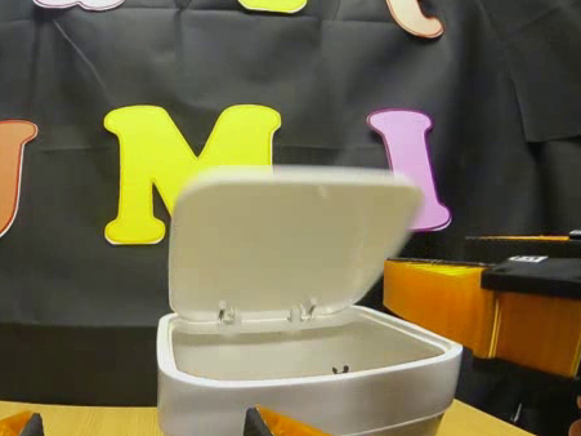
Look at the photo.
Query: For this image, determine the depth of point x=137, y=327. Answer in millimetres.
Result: 639
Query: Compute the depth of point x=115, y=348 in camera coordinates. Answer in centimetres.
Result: 62.0
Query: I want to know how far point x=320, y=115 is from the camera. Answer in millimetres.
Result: 817
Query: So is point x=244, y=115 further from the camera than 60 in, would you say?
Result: No.
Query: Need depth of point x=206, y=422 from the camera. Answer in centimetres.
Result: 17.6
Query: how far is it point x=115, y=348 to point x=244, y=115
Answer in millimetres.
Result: 543
